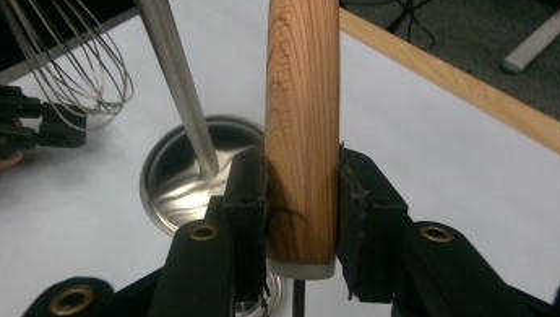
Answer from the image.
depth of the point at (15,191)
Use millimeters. About 352 mm
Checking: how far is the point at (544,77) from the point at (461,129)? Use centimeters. About 116 cm
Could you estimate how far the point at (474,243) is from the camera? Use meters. About 0.31 m
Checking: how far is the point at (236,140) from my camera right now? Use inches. About 15 in
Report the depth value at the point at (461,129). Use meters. About 0.38 m
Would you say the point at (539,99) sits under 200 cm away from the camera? Yes
